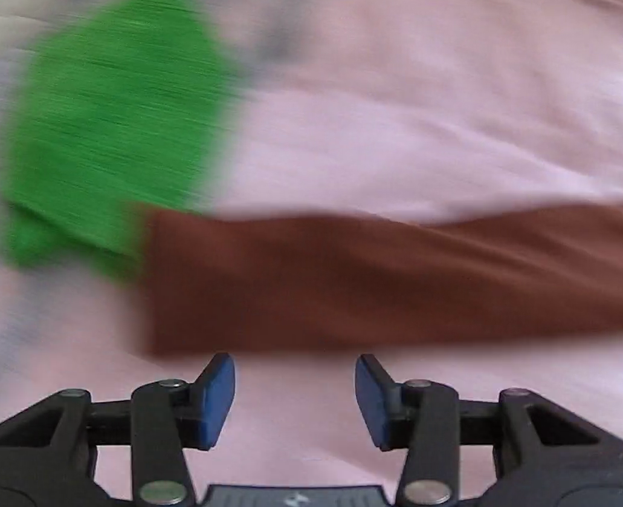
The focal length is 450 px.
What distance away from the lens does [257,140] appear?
347 millimetres

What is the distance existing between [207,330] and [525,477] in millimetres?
227

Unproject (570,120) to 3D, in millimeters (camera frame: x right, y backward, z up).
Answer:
(231, -343, 120)

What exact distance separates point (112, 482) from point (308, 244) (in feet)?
0.625

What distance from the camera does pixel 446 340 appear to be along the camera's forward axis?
0.255 metres

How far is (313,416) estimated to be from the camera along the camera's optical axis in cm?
24.4

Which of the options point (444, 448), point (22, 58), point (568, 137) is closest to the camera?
point (444, 448)

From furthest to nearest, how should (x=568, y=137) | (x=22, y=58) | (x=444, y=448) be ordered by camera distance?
1. (x=22, y=58)
2. (x=568, y=137)
3. (x=444, y=448)

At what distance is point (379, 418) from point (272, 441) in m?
0.155

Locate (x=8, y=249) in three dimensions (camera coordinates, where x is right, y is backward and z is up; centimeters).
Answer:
(-22.9, -28.6, 0.5)

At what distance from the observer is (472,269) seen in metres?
0.264

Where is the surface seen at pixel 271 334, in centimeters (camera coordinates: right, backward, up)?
(-2.4, -26.3, -4.8)

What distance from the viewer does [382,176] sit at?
1.056 feet

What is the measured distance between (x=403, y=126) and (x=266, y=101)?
0.383ft

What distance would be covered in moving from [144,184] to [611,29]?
0.533 meters

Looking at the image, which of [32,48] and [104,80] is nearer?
[104,80]

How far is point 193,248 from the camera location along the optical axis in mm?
265

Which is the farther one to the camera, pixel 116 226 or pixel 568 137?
pixel 568 137

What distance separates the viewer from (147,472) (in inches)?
2.59

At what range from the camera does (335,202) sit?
31.3cm

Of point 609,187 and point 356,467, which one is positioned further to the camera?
point 609,187

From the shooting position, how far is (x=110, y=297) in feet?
0.952

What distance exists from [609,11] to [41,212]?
649mm
